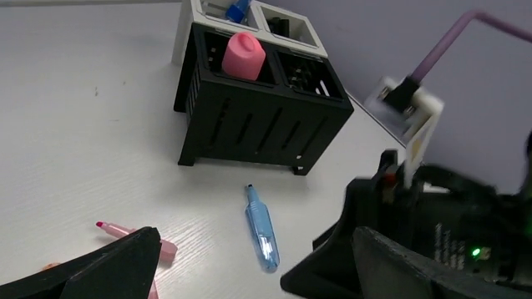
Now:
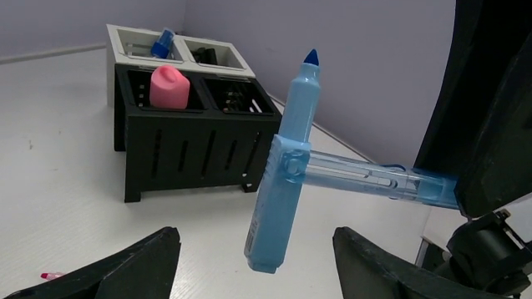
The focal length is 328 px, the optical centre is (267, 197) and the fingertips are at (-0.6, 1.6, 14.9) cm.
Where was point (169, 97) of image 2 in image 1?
[242, 66]
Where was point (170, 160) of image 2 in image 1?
[231, 131]
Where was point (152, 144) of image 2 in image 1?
[217, 112]
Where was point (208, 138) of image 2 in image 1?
[273, 114]
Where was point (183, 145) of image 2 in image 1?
[247, 118]
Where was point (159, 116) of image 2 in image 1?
[231, 85]
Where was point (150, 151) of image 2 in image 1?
[214, 118]
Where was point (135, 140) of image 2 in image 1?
[202, 105]
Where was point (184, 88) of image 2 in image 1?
[260, 60]
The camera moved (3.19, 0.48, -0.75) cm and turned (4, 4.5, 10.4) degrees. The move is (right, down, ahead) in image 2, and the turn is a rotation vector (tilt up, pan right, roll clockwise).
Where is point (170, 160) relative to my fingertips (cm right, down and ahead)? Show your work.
Match in image 1: (231, 131)
Lens distortion: small
Corrected for the turn = (231, 131) rotated by (-4, -4.5, -10.4) degrees = (196, 164)
Parallax in x = 196 - 170 = 26 px
Pixels from centre = 196 - 267 = -71 px
Depth = (focal length * move right - pixels from centre * move ahead) / parallax = (328 * 3.19 - (-71) * (-0.75)) / 26 = (1046.32 - 53.25) / 26 = 993.07 / 26 = 38.2 cm
Right of the camera = (x - centre x) * depth / focal length = (170 - 267) * 38.2 / 328 = -11.3 cm
Down from the camera = (y - centre y) * depth / focal length = (160 - 197) * 38.2 / 328 = -4.3 cm
Offset = (right, down, depth) - fingertips = (-11.3, -4.3, 38.2) - (-0.6, 1.6, 14.9) = (-10.7, -5.9, 23.3) cm
If I closed now, would that point be between the fingertips? no
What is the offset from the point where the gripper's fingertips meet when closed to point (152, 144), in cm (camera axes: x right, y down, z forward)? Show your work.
Match in image 1: (217, 112)
Lens distortion: small
Corrected for the turn = (217, 112) rotated by (-4, -4.5, -10.4) degrees = (179, 147)
Parallax in x = 179 - 152 = 27 px
Pixels from centre = 179 - 267 = -88 px
Depth = (focal length * move right - pixels from centre * move ahead) / parallax = (328 * 3.19 - (-88) * (-0.75)) / 27 = (1046.32 - 66) / 27 = 980.32 / 27 = 36.3 cm
Right of the camera = (x - centre x) * depth / focal length = (152 - 267) * 36.3 / 328 = -12.7 cm
Down from the camera = (y - centre y) * depth / focal length = (144 - 197) * 36.3 / 328 = -5.9 cm
Offset = (right, down, depth) - fingertips = (-12.7, -5.9, 36.3) - (-0.6, 1.6, 14.9) = (-12.1, -7.5, 21.4) cm
If I closed now, would that point be between the fingertips? no
